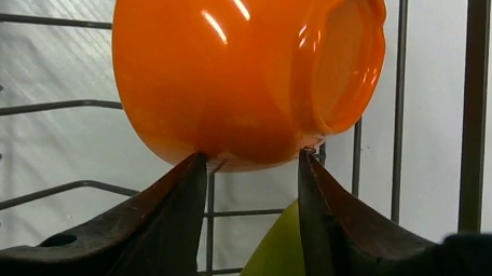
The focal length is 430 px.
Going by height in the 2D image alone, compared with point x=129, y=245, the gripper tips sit higher.
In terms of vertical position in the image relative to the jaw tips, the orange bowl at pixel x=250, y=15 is further up.
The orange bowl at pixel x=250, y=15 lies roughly 5.4 cm from the fingertips.
